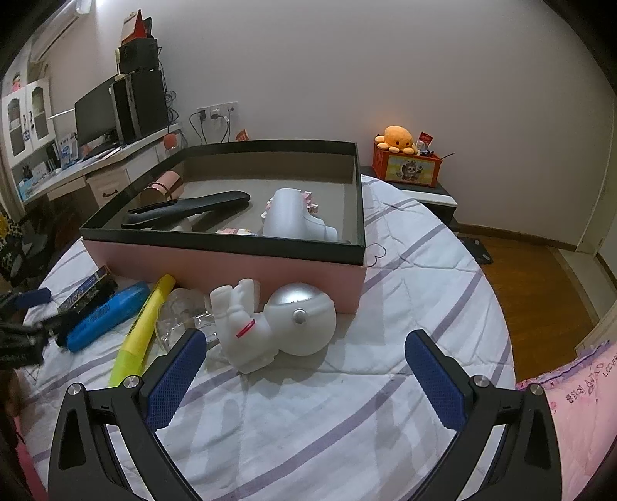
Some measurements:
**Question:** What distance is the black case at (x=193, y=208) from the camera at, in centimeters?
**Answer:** 21.4

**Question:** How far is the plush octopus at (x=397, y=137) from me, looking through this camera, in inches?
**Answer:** 36.0

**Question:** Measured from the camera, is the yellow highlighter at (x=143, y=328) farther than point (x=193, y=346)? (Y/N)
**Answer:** Y

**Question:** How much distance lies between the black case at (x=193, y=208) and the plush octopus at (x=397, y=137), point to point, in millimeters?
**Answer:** 1022

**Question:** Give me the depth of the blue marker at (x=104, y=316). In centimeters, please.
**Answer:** 13.9

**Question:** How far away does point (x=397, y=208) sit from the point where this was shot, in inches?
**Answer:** 10.3

